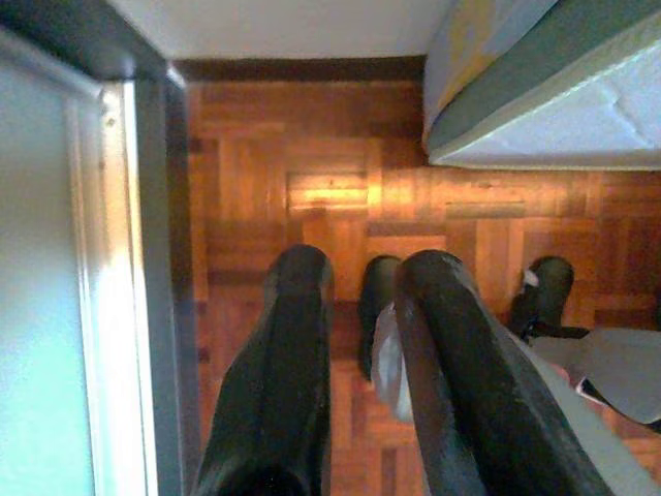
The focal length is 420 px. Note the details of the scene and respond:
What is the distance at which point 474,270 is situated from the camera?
0.67 metres

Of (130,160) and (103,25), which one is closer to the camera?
(103,25)

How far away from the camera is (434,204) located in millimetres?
657

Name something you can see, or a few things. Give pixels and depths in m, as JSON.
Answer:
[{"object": "parquet floor", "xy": [332, 196], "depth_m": 0.656}]

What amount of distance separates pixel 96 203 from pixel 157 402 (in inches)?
11.27

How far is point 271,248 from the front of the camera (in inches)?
26.17

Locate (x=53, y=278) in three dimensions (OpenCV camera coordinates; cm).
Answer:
(-32.0, 3.5, 48.1)

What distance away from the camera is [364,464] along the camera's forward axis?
2.310ft

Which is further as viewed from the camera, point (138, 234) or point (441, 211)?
point (441, 211)

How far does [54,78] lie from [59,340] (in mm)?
300

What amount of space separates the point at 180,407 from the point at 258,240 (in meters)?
0.27

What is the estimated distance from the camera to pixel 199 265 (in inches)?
26.08

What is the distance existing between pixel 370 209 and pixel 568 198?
317 mm

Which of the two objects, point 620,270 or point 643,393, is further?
point 620,270

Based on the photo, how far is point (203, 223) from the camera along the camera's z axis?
0.66 meters

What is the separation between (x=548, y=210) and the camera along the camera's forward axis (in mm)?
661

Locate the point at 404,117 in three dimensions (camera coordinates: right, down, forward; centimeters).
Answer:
(11.2, -20.1, 64.1)

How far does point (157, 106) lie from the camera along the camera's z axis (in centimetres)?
55.6
